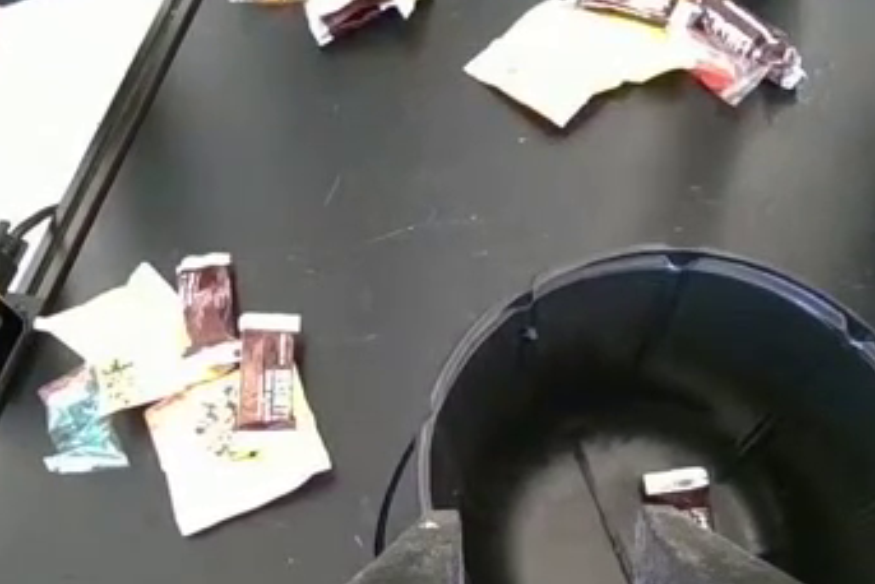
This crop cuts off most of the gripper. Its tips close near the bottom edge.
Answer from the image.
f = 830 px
**Question:** Does the TCP fall short of the black bucket at (x=667, y=360) after 50 centimeters along its heading?
1: No
2: Yes
**Answer:** 1

**Question:** For alignment with the black bucket at (x=667, y=360), what lateral step should the arm take?
1: left 7.9 centimeters
2: right 7.9 centimeters
**Answer:** 2

